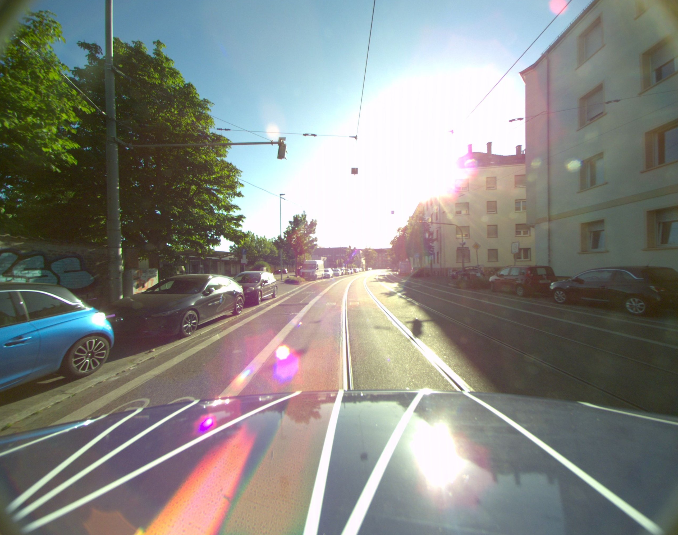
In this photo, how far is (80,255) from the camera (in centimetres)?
712

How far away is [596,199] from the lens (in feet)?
37.3

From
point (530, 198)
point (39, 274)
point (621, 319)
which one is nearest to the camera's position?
point (39, 274)

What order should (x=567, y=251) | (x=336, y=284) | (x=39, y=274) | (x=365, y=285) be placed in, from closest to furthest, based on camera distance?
(x=39, y=274) < (x=567, y=251) < (x=365, y=285) < (x=336, y=284)

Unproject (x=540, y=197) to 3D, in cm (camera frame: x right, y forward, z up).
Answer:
(1229, 1463, 425)

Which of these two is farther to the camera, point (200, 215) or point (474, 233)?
point (474, 233)

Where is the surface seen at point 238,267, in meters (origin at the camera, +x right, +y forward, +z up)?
(-24.73, 59.50, -0.03)

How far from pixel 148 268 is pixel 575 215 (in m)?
21.5

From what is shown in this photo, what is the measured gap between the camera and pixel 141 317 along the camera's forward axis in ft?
16.8

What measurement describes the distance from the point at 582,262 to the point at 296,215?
2065 cm

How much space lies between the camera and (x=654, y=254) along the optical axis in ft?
30.4

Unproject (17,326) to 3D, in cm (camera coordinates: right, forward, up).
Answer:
(-406, 308, -75)

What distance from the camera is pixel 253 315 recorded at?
9.19 m

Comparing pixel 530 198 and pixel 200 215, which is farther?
pixel 530 198

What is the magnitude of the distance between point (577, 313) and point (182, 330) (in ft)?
39.3

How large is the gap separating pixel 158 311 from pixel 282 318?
371cm

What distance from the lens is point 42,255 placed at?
6.24 meters

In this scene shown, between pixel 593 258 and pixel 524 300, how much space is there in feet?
13.7

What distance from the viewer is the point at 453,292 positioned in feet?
47.8

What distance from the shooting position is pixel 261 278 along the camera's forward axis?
11.7m

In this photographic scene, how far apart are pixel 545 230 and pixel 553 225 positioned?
2.00 feet

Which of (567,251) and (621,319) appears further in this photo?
(567,251)

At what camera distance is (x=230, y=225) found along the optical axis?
13.7 m
